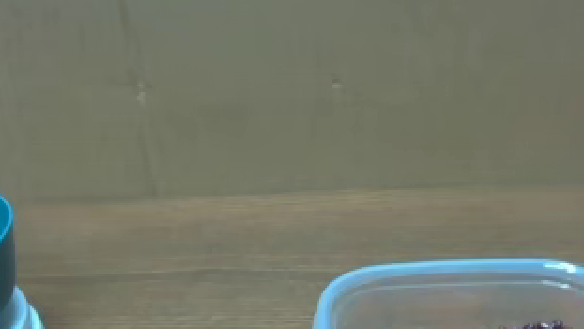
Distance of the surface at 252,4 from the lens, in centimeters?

Looking through the camera, the surface at 252,4 is about 56.7 cm away.

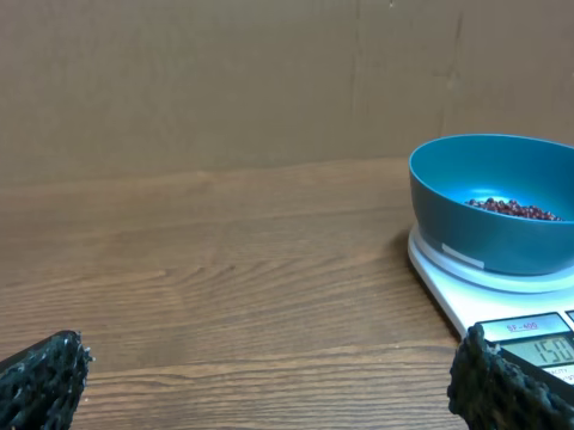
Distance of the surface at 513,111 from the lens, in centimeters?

Looking through the camera, the surface at 513,111 is about 61.6 cm away.

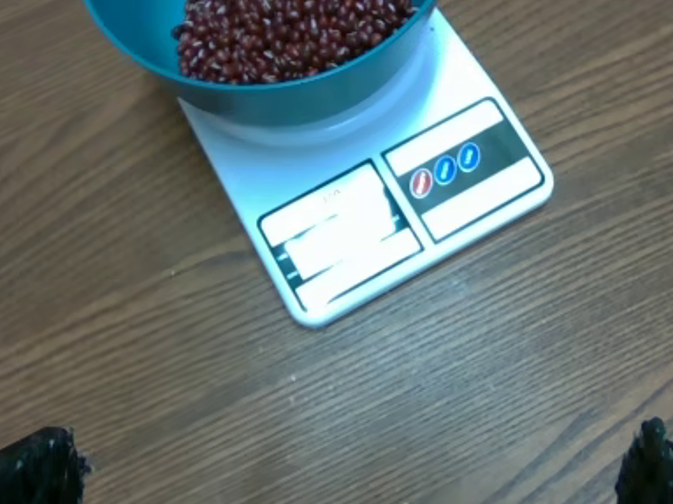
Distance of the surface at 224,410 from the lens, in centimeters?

Looking through the camera, the surface at 224,410 is about 28.6 cm away.

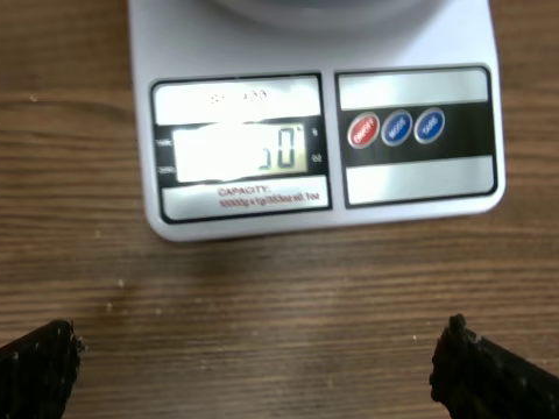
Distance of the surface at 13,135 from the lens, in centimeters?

Looking through the camera, the surface at 13,135 is about 15.4 cm away.

